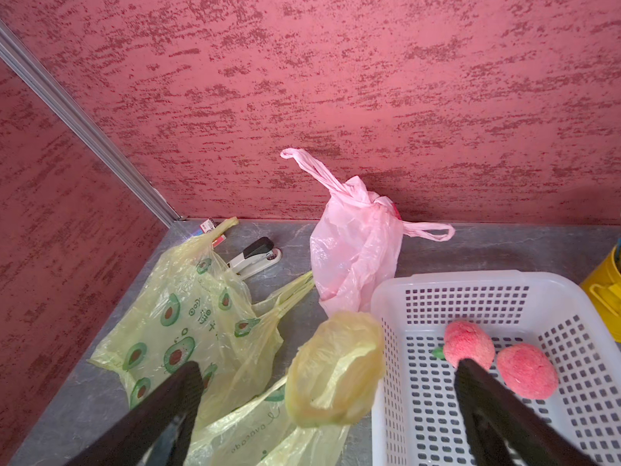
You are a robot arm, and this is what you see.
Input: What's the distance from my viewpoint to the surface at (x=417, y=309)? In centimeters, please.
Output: 41.2 cm.
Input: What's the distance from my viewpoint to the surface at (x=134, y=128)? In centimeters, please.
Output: 60.8 cm.
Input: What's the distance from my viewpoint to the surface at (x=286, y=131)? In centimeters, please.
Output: 49.7 cm.
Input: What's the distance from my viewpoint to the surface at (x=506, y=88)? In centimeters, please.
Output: 34.6 cm.
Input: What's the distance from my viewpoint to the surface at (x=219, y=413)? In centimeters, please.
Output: 42.2 cm.
